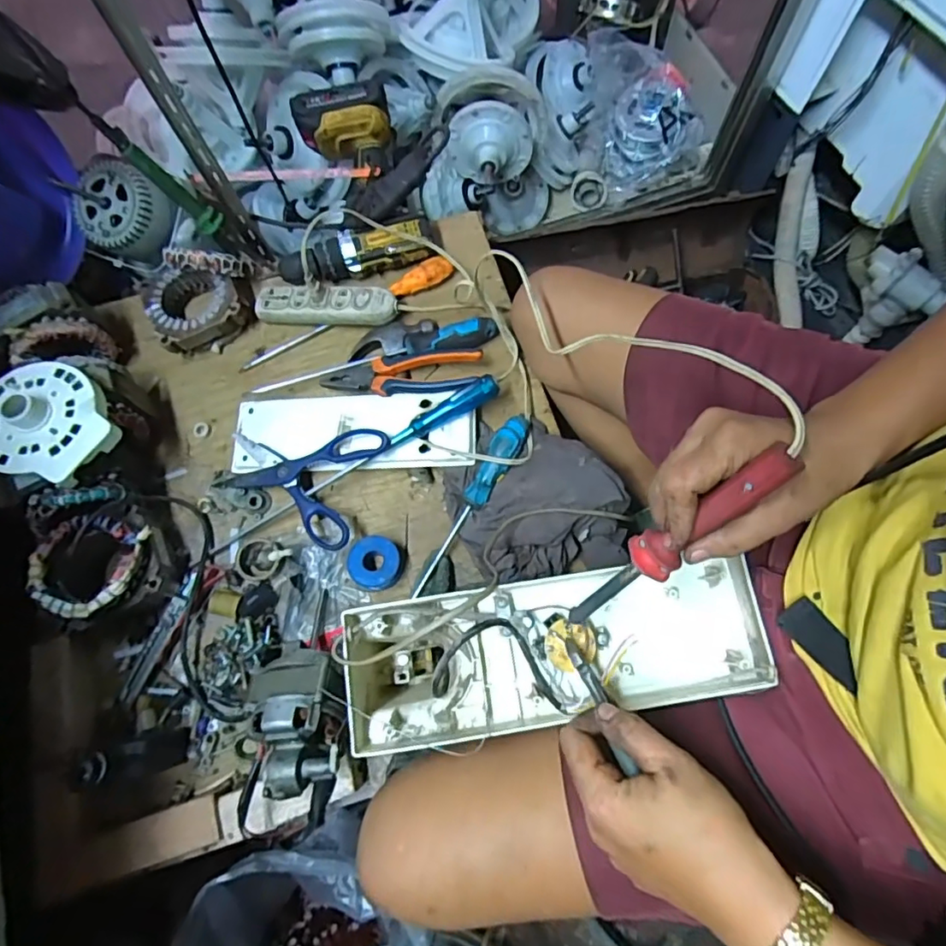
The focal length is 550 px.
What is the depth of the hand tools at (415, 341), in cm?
67.5
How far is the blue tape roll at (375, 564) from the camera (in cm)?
58.6
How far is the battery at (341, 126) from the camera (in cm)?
68.8
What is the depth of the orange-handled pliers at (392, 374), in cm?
64.9
